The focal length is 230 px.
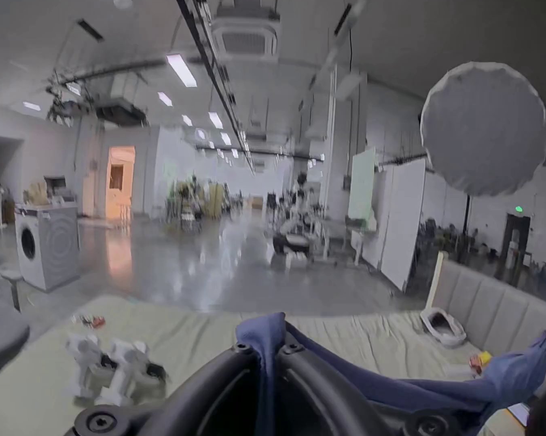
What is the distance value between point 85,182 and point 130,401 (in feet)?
25.076

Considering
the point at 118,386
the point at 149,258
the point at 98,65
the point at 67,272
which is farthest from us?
the point at 98,65

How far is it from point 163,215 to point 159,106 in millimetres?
3775

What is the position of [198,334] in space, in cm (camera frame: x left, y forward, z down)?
(31.5, 85.1, 48.6)

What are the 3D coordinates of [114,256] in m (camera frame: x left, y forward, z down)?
(2.506, 3.043, 0.570)

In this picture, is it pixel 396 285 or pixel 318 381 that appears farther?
pixel 396 285

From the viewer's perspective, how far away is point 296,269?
3.632 m

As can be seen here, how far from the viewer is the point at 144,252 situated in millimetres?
3507

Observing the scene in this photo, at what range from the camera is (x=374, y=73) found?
18.288 ft

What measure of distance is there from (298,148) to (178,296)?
6669mm

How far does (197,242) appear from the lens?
4.744m

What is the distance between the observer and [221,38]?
2.555 metres

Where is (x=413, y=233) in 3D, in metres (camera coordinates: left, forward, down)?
(-1.841, 2.653, 0.175)

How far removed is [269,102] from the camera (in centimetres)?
768.5

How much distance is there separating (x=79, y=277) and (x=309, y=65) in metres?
7.232

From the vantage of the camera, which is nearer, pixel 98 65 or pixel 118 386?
pixel 118 386

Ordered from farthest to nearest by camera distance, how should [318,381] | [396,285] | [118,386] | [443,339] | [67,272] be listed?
[396,285]
[67,272]
[443,339]
[118,386]
[318,381]

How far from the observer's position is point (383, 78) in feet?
18.673

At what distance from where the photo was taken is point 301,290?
107.13 inches

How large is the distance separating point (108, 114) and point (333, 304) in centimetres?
729.9

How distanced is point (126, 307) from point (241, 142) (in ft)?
23.855

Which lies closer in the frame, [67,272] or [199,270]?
[67,272]

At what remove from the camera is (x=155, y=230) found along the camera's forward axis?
17.290ft
